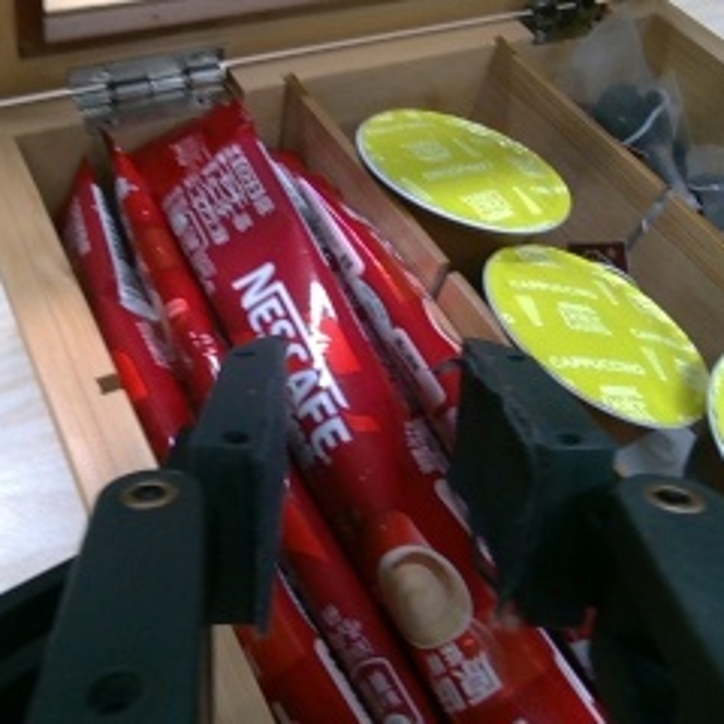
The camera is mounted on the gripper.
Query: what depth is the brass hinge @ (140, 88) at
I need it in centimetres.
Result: Looks like 15.1 centimetres.
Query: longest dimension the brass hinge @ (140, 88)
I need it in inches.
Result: Around 1.4 inches long.
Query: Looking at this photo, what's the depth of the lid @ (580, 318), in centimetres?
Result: That's 13.4 centimetres.
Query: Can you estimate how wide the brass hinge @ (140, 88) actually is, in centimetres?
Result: Maybe 1.2 centimetres.
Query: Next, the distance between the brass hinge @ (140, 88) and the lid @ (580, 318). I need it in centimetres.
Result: ~11.1 centimetres
